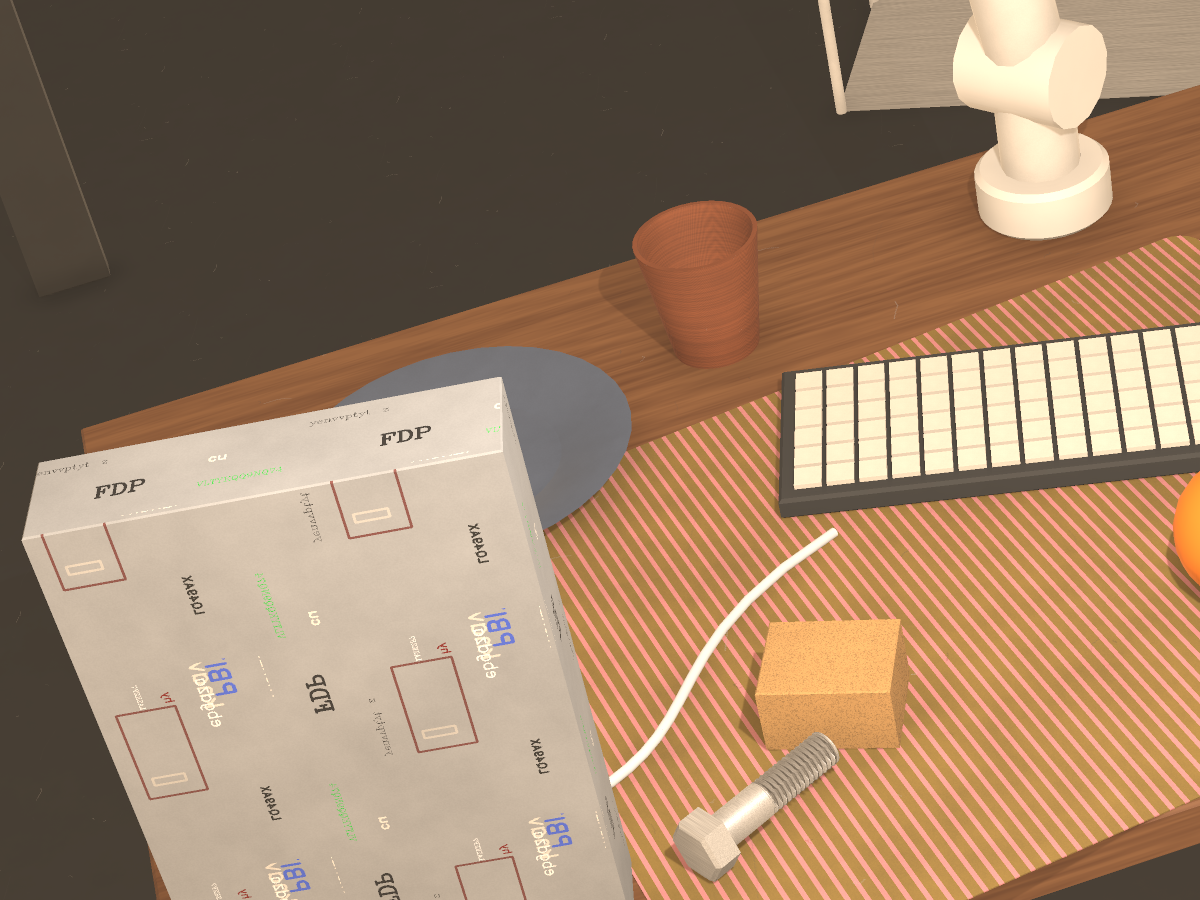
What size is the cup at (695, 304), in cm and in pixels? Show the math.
Real size: about 10.5 cm
Edge pixels: (694, 202), (697, 367)
Apparent size = sqrt((697 - 694)^2 + (367 - 202)^2) = 165 px
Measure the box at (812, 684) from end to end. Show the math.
Real size: about 8.0 cm
Edge pixels: (757, 686), (908, 683)
Apparent size = sqrt((908 - 757)^2 + (686 - 683)^2) = 151 px
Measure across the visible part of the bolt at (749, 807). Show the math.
Real size: about 9.8 cm
Edge pixels: (685, 861), (830, 740)
Apparent size = sqrt((830 - 685)^2 + (861 - 740)^2) = 189 px
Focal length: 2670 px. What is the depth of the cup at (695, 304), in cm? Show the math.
Depth = focal length * real size / apparent size = 2670 * 10.5 / 165 = 169.9 cm
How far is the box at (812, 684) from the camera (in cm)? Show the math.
Depth = focal length * real size / apparent size = 2670 * 8.0 / 151 = 141.5 cm
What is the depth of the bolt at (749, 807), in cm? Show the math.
Depth = focal length * real size / apparent size = 2670 * 9.8 / 189 = 138.4 cm
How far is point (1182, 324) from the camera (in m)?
1.601
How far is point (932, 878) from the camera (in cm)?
130.3
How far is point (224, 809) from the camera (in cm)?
124.5
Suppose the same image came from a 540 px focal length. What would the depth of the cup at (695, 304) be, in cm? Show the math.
Depth = focal length * real size / apparent size = 540 * 10.5 / 165 = 34.4 cm
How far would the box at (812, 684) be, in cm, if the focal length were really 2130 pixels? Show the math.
Depth = focal length * real size / apparent size = 2130 * 8.0 / 151 = 112.8 cm
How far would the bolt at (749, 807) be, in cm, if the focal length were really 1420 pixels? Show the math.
Depth = focal length * real size / apparent size = 1420 * 9.8 / 189 = 73.6 cm
